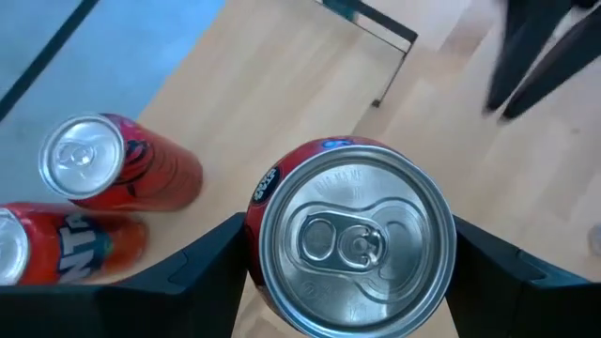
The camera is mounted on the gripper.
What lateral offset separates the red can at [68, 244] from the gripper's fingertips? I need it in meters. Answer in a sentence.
I need to move sideways to line up with the red can at [68, 244], and the move is 0.165 meters left.
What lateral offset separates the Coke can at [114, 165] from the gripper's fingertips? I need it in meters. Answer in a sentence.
I need to move sideways to line up with the Coke can at [114, 165], and the move is 0.125 meters left.
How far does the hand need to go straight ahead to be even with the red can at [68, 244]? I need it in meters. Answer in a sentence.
Along where the gripper points, the separation between its tips and the red can at [68, 244] is 0.072 meters.
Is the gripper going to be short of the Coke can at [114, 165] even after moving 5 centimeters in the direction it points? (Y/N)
Y
